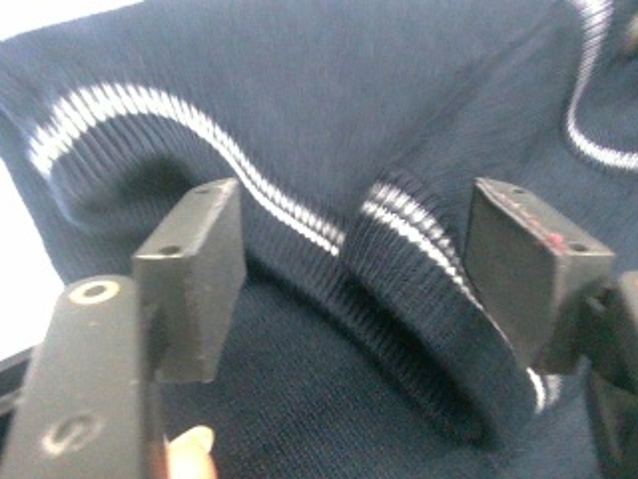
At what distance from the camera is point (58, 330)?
6.6 cm

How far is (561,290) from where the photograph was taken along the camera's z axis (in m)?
0.08

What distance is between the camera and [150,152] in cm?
11.3

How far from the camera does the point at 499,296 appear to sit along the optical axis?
0.10m

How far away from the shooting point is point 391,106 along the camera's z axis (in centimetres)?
15.4

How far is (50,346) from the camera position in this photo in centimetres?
6.3

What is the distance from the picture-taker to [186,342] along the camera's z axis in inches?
3.14

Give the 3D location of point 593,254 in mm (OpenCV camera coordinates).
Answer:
(49, 3, 75)

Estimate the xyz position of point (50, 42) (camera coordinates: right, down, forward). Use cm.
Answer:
(-7.2, -5.3, 11.9)

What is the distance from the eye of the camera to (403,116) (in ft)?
0.50
